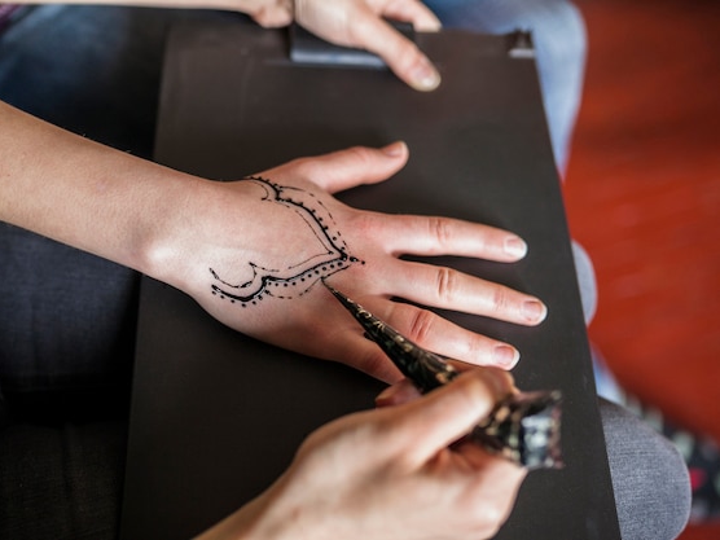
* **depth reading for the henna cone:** 50.5 centimeters
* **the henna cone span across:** 2.7 centimeters
